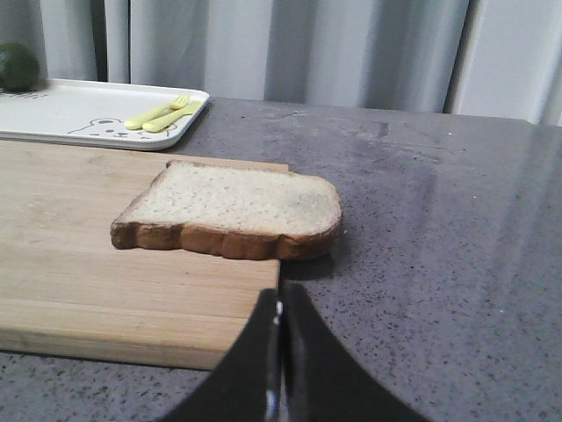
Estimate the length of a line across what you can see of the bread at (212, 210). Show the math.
Real size ≈ 13.6 cm
Opposite edges: (131, 203), (340, 221)
Apparent size = sqrt((340 - 131)^2 + (221 - 203)^2) = 210 px
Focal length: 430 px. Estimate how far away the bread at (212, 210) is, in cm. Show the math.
Depth = focal length * real size / apparent size = 430 * 13.6 / 210 = 27.8 cm
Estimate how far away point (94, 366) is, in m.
0.203
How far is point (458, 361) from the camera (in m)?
0.221
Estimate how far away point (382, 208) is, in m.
0.377
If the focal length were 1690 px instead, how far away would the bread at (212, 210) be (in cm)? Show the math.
Depth = focal length * real size / apparent size = 1690 * 13.6 / 210 = 109.4 cm
